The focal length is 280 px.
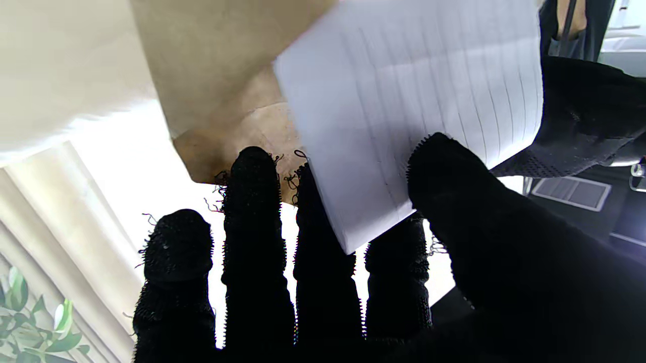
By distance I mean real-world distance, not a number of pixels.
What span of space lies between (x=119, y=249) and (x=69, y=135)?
17.9 cm

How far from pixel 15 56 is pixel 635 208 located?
4.127 metres

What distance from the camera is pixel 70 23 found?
1.076ft

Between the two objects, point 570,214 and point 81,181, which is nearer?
point 81,181

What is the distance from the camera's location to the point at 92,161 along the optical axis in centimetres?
37.8

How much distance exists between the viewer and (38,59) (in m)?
0.322

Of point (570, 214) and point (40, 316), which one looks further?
point (570, 214)

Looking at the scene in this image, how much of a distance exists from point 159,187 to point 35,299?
0.237 m

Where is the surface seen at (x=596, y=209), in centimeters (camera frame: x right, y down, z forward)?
(270.9, 28.6, 264.2)

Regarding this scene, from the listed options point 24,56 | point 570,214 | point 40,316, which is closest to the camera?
point 24,56

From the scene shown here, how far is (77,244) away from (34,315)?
128 millimetres

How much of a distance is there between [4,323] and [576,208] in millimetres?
3771

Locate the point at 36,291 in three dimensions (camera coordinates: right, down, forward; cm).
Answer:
(-41.1, 16.1, 39.3)

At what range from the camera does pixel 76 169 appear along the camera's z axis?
14.66 inches

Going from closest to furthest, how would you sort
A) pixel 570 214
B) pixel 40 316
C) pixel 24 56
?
pixel 24 56 < pixel 40 316 < pixel 570 214

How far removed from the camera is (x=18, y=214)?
14.31 inches

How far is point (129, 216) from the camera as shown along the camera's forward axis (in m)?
0.418

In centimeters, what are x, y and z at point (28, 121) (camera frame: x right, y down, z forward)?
(-35.6, -7.3, 33.2)

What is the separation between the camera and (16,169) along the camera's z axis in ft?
1.134

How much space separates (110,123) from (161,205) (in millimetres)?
137

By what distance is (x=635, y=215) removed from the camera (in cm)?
256.4

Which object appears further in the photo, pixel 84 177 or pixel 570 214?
pixel 570 214

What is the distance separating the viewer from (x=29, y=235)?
0.374 metres
